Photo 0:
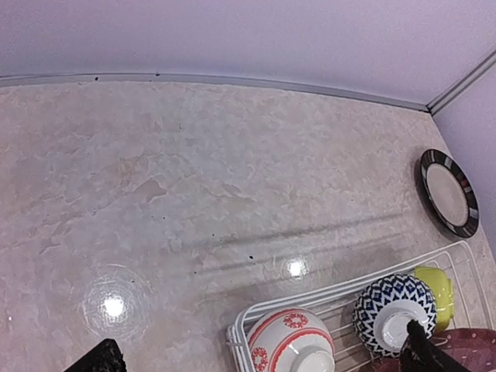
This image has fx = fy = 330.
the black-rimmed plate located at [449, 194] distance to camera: 67.4 centimetres
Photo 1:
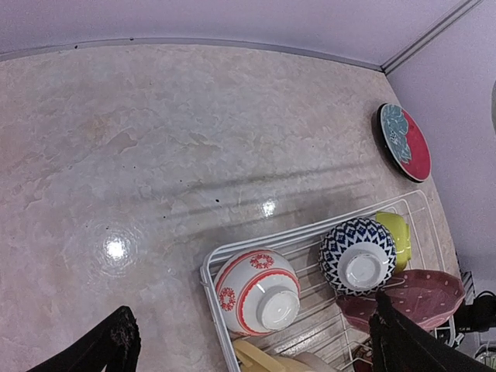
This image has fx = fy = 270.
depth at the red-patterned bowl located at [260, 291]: 26.8 centimetres
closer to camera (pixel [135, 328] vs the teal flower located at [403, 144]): Pixel [135, 328]
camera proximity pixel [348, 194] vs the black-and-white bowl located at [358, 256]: The black-and-white bowl located at [358, 256]
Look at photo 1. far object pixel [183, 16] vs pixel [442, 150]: Pixel [442, 150]
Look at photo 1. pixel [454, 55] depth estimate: 58.7 centimetres
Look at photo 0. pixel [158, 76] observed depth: 51.3 centimetres
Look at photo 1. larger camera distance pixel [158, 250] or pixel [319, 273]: Pixel [319, 273]
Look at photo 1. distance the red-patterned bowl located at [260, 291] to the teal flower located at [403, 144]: 56.7 centimetres
